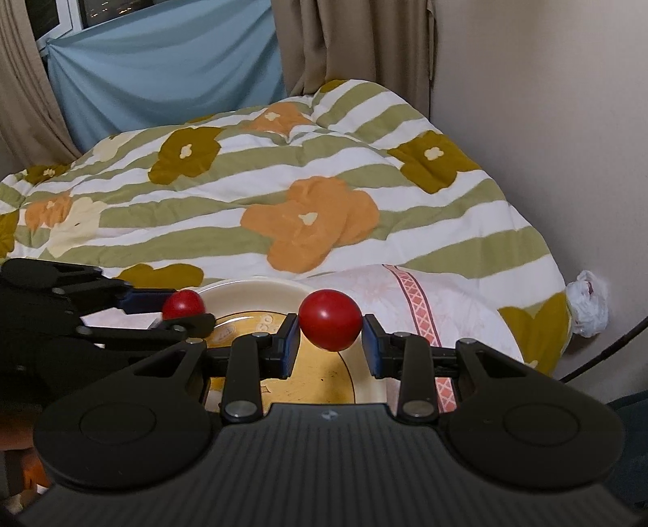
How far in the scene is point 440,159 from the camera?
689 millimetres

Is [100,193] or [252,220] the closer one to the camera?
[252,220]

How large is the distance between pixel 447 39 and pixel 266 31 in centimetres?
74.7

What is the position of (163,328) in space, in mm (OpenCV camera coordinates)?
(-96, 45, 154)

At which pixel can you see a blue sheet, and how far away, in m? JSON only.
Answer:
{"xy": [162, 69], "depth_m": 1.021}

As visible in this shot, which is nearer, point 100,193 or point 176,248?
point 176,248

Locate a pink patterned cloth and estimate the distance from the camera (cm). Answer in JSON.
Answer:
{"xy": [417, 296], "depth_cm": 26.1}

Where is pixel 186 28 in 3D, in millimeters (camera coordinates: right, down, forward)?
(-609, -951, 925)

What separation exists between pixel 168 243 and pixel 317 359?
19.81 inches

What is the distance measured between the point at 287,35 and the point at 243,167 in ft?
2.064

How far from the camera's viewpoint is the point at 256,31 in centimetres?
101.6

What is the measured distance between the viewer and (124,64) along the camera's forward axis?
3.074ft

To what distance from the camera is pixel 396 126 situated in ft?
2.718

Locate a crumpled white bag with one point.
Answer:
(587,308)

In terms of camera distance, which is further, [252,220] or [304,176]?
[304,176]

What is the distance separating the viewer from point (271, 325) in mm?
245

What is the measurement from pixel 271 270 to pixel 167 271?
21.7 cm

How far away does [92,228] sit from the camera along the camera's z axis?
630 mm

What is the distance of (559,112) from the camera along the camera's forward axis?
534mm

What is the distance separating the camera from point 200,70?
108.0 centimetres
